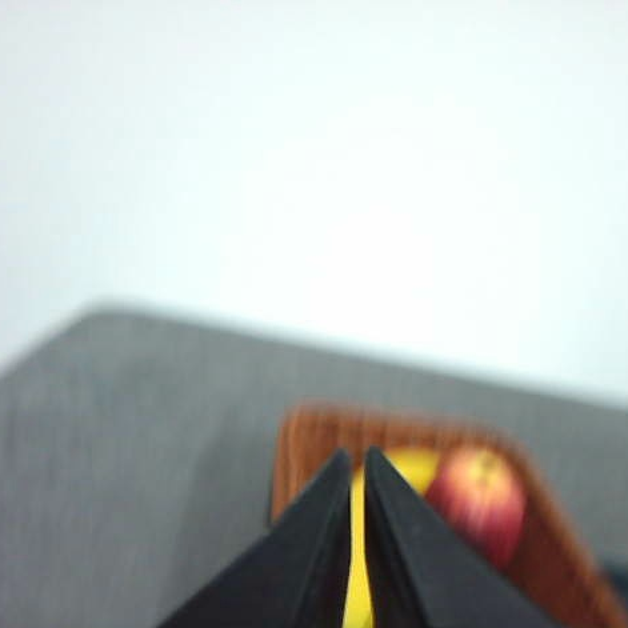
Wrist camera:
[request] Please identify which of the basket near 310,447 and the red-orange fruit near 482,499 is closest to the gripper fingertips.
[reply] the red-orange fruit
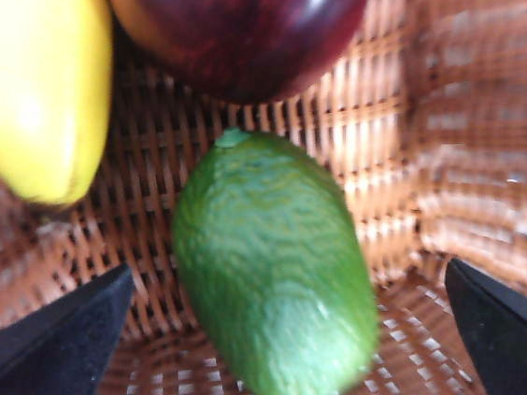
[request] Please identify which of the dark maroon fruit and the avocado is closest to the gripper fingertips.
[reply] the avocado
